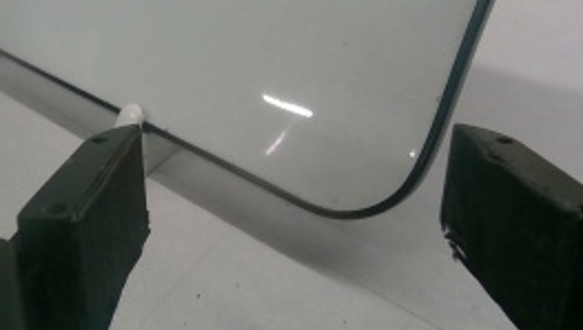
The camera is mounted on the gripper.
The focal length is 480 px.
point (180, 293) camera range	181 mm
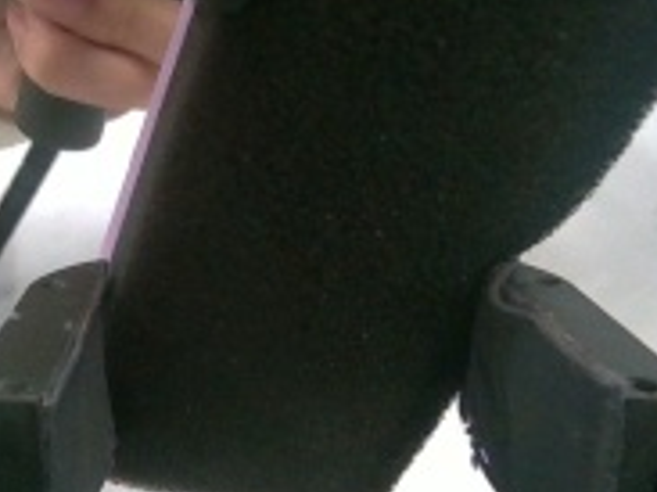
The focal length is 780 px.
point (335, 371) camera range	95 mm
